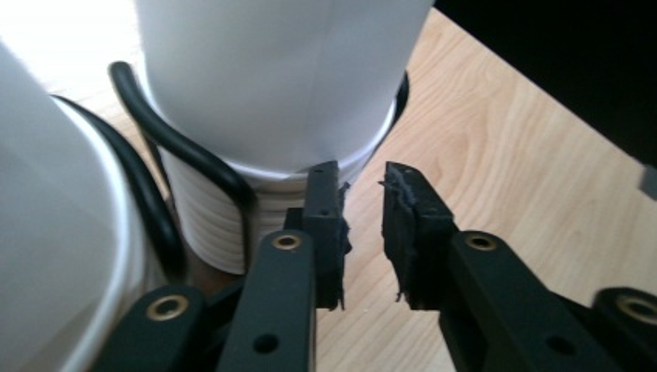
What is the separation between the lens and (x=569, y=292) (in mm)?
258

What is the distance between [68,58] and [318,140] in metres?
0.26

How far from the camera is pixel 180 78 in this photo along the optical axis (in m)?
0.08

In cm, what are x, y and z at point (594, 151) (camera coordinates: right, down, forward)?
(28.2, -3.7, 35.5)

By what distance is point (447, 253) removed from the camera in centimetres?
7.9

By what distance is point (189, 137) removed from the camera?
0.318 feet

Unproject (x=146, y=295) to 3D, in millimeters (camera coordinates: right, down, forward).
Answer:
(-33, 20, 60)

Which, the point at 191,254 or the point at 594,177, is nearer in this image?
the point at 191,254

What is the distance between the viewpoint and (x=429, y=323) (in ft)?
0.72

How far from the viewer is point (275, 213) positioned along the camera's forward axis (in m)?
0.11

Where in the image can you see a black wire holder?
[192, 163]

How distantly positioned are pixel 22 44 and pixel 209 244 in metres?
0.23

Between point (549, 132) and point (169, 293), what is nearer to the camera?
point (169, 293)

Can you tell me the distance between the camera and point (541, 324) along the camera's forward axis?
0.167ft

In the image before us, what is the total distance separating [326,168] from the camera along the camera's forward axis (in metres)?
0.09

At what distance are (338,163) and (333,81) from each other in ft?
0.08

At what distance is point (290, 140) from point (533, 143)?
0.33 meters
